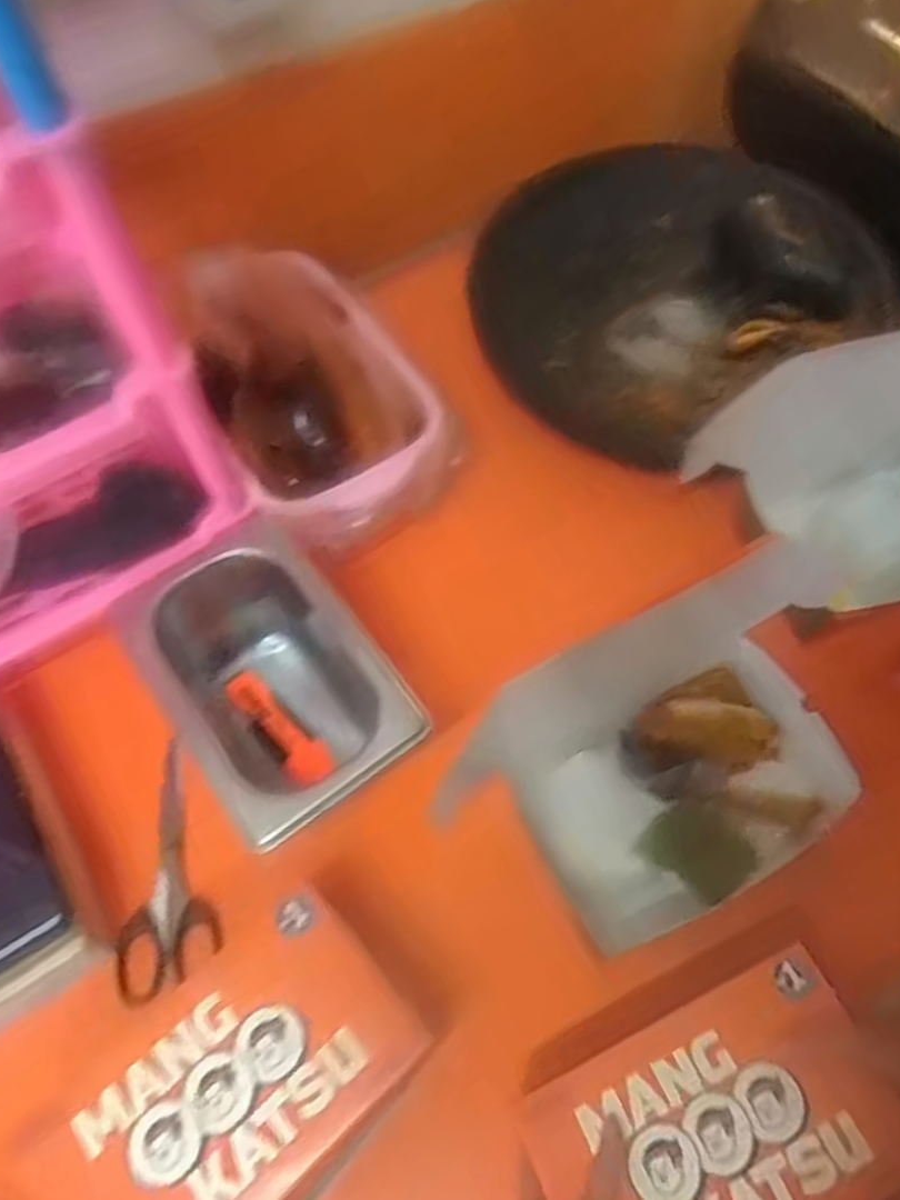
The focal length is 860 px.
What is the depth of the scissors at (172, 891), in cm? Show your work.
Opposite edges: (179, 753), (117, 990)
True size parallel to the image plane ≈ 14.9 cm
Size in the image = √((179 - 117)² + (990 - 753)²) = 245 px
Distance from the camera = focal length × true size / size in the image = 860 × 14.9 / 245 = 52.3 cm
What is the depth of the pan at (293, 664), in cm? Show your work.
Opposite edges: (185, 563), (349, 796)
True size parallel to the image plane ≈ 17.4 cm
Size in the image = √((349 - 185)² + (796 - 563)²) = 285 px
Distance from the camera = focal length × true size / size in the image = 860 × 17.4 / 285 = 52.5 cm
